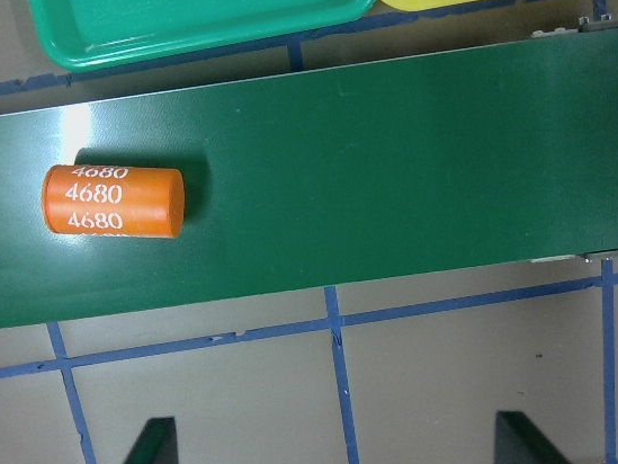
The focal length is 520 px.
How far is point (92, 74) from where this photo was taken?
0.408 metres

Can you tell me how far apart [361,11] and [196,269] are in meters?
0.218

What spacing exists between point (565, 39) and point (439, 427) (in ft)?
1.113

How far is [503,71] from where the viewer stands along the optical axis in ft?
1.138

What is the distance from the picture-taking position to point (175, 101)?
0.348m

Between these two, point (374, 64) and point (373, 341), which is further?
point (373, 341)

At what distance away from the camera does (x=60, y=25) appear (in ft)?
1.263

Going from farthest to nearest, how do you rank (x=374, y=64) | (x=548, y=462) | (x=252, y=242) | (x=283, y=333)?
(x=283, y=333) → (x=252, y=242) → (x=374, y=64) → (x=548, y=462)

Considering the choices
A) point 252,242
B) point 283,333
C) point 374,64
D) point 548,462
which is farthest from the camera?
point 283,333

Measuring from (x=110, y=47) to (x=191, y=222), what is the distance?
15.1 cm

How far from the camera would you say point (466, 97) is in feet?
1.148

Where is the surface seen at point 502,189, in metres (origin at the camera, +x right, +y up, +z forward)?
(0.134, 0.029, 0.363)

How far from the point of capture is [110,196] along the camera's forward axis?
1.090 feet

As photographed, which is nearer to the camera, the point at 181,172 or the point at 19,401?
the point at 181,172

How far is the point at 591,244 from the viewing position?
0.371m

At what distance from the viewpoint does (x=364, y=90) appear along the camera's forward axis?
1.140 ft

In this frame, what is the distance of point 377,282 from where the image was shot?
0.449 m

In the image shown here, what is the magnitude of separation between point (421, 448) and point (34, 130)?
16.61 inches

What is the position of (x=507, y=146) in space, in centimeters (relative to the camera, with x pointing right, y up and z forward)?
(13.5, 5.8, 35.7)

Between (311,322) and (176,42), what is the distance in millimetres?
252

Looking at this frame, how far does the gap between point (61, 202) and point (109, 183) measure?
0.033 m

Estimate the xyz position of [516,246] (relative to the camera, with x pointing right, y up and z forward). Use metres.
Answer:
(0.146, -0.010, 0.370)

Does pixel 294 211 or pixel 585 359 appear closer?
pixel 294 211
